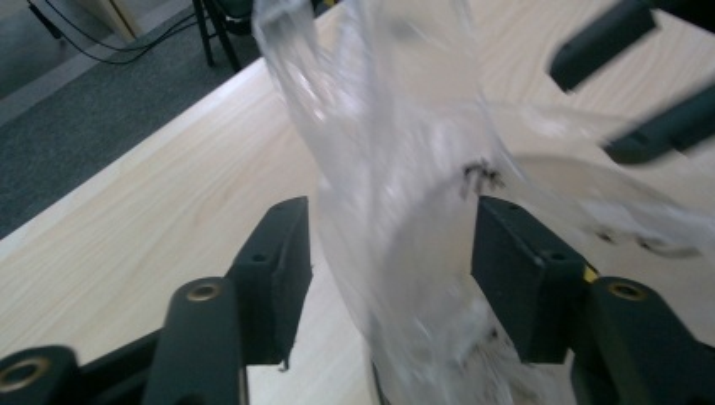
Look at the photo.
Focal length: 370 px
Question: what depth is point 262,388 at
(Unit: millimetres) Number only.
Answer: 273

Question: the camera and point 80,265 more than 200 mm apart?
Answer: Yes

Question: How far is point 95,203 away from point 132,277? (Unit: millimetres) Number only.
Answer: 90

Question: Where along the depth axis is point 547,53, counting from the camera? (Unit: millimetres) Number only.
Answer: 431

Question: What's the depth to point 252,289? (Unit: millimetres) Number only.
Answer: 71

